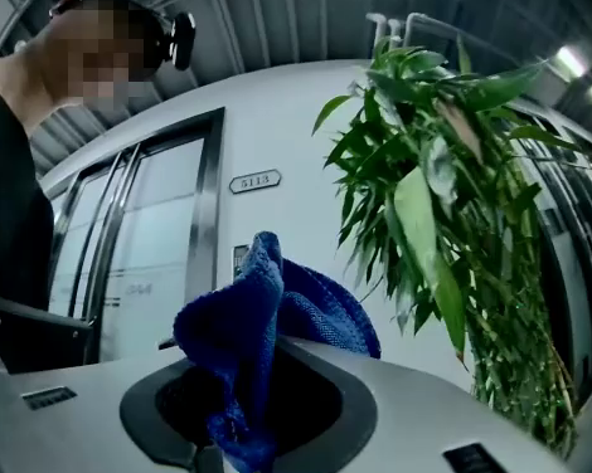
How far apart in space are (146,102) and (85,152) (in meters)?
1.150

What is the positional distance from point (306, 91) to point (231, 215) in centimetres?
117.6

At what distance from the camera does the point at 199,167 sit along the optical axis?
1.065 metres

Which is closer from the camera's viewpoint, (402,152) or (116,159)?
(402,152)

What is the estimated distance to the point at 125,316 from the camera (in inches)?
27.85

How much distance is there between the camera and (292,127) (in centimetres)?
108.8

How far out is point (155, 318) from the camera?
2.319 feet

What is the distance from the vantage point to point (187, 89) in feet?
5.091

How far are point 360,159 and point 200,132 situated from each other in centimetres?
132.0

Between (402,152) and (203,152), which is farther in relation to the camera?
(203,152)

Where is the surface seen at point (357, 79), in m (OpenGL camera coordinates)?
(0.563, 1.285, -1.349)

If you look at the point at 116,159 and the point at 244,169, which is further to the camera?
the point at 116,159

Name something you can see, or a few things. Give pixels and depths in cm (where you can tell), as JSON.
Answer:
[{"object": "plant", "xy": [444, 233]}, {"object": "cloth", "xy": [261, 321], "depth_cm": 7.6}]

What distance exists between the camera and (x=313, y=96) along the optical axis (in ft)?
4.077

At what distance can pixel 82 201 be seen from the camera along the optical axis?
3.631ft

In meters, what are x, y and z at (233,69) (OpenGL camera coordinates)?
(-0.544, 1.713, -1.513)

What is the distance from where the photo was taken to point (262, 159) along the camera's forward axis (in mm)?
991

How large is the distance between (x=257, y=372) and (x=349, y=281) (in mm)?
676
